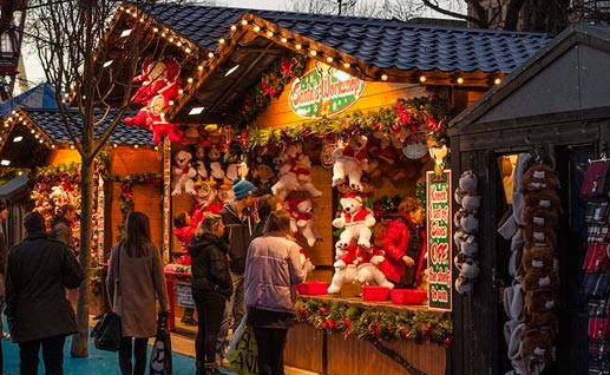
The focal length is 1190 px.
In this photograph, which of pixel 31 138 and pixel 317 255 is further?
pixel 31 138

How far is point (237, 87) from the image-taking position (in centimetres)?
1577

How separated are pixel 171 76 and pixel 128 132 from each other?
148 inches

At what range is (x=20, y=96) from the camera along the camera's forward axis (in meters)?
33.7

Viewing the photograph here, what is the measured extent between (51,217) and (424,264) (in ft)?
41.7

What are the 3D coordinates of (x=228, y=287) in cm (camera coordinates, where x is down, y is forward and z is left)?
(105, 1254, 81)

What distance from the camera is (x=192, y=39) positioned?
17.2 metres

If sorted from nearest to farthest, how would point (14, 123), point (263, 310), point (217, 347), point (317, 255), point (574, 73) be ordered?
point (574, 73) < point (263, 310) < point (217, 347) < point (317, 255) < point (14, 123)

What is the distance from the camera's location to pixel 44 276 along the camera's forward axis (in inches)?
390

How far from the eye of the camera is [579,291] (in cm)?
850

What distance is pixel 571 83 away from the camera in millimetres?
8596

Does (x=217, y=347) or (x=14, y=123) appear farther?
(x=14, y=123)

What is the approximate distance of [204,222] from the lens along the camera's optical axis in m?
12.4

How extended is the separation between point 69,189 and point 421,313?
13861 millimetres

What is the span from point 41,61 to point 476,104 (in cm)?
720

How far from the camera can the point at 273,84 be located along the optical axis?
49.4 feet

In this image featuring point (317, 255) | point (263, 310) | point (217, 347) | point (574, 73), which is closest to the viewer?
point (574, 73)

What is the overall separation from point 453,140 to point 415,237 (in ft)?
10.7

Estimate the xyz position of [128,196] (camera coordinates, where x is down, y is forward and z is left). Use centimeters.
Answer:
(16, 2105, 313)

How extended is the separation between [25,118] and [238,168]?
9.25 m

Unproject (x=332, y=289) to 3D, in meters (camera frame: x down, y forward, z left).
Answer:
(1.14, 13.27, -0.30)

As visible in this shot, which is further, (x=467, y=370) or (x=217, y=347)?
(x=217, y=347)

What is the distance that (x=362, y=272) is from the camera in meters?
12.9
